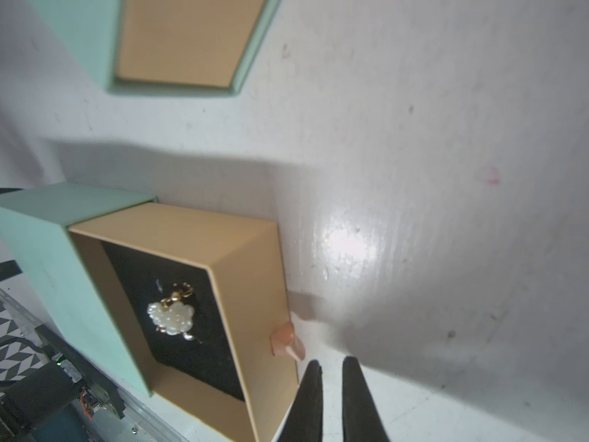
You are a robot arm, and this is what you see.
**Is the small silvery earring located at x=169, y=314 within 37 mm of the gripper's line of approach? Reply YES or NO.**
NO

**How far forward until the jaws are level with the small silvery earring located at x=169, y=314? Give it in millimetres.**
21 mm

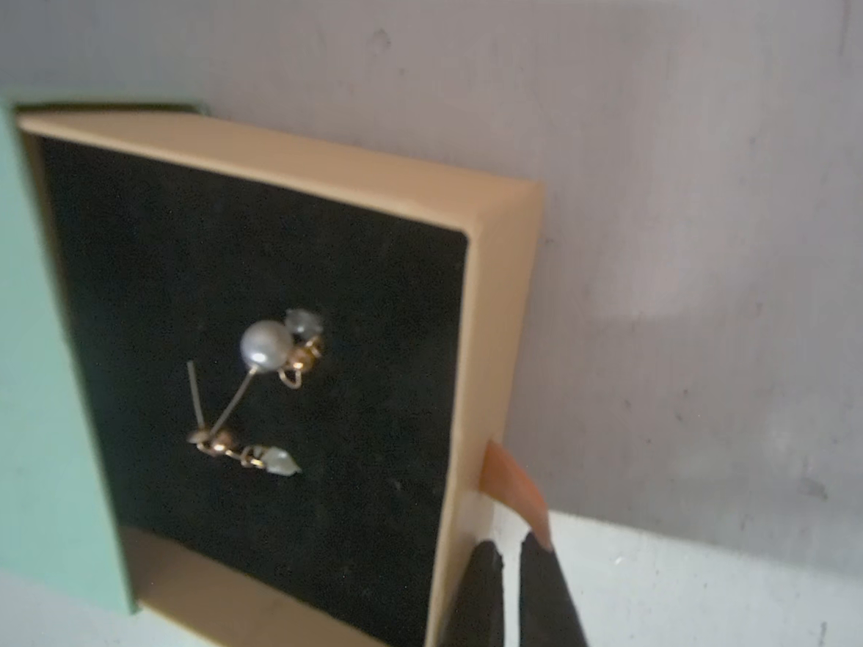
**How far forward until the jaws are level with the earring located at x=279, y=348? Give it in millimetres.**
17 mm

